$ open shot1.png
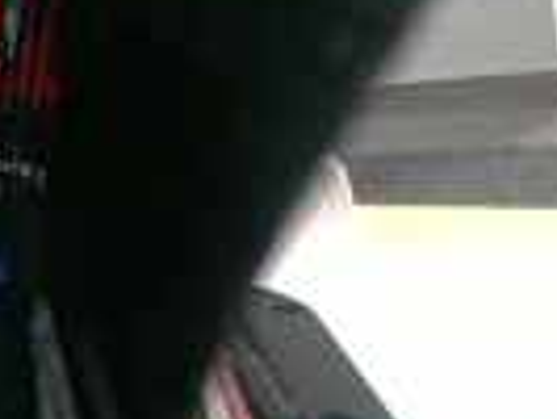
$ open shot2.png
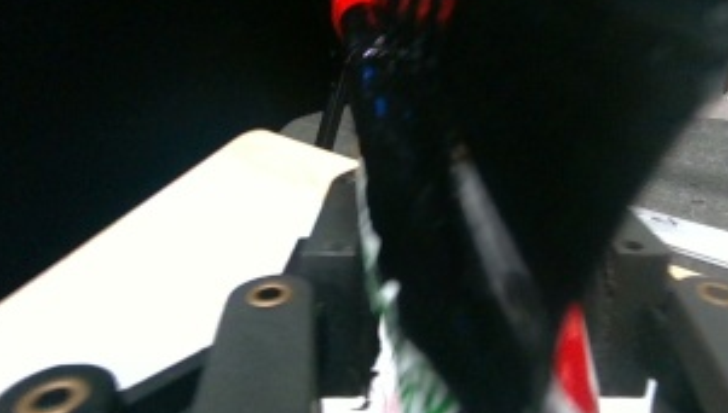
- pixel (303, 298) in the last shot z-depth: 0.07 m
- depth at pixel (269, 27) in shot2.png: 1.29 m
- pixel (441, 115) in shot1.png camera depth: 1.88 m
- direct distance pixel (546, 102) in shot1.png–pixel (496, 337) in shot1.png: 1.45 m
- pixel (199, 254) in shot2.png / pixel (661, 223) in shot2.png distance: 1.00 m
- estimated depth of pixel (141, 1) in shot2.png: 1.07 m
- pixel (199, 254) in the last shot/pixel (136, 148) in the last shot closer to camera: pixel (199, 254) in the last shot
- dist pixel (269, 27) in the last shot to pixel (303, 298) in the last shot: 1.31 m
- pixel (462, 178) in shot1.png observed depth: 1.70 m
